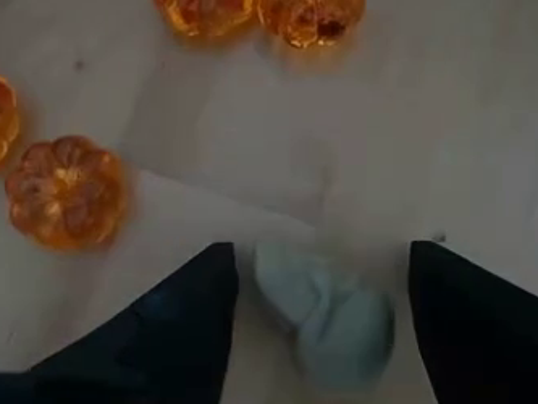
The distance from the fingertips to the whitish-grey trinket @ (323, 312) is 12 millimeters.
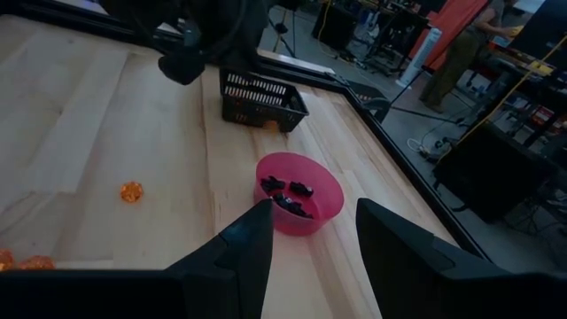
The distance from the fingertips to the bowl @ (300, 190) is 301 millimeters.
